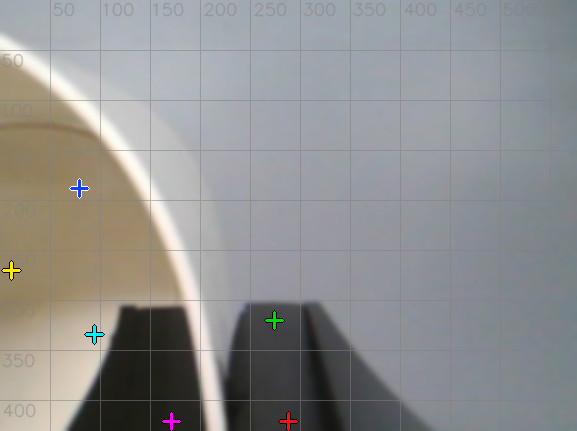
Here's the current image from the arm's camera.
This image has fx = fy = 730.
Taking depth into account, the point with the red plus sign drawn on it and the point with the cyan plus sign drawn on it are 0.10m apart.
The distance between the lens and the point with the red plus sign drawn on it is 0.09m.
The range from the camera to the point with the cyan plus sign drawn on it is 0.17m.
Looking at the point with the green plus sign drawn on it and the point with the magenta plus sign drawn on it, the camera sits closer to the point with the magenta plus sign drawn on it.
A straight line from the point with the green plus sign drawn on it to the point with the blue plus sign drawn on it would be 0.08m long.
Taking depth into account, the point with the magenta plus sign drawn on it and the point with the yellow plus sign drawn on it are 0.10m apart.
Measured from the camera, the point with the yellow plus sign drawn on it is 0.17m away.
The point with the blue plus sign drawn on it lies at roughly 0.17m from the camera.
